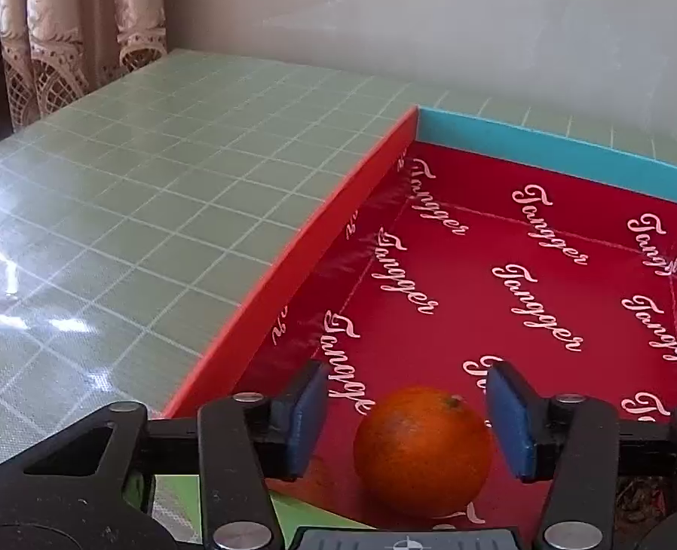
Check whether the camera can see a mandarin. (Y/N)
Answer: Y
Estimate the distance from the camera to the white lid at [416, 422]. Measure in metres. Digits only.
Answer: Not found
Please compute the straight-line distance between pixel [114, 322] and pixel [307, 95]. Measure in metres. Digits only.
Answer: 0.290
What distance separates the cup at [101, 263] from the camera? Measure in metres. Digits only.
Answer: Not visible
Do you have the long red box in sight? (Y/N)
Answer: Y
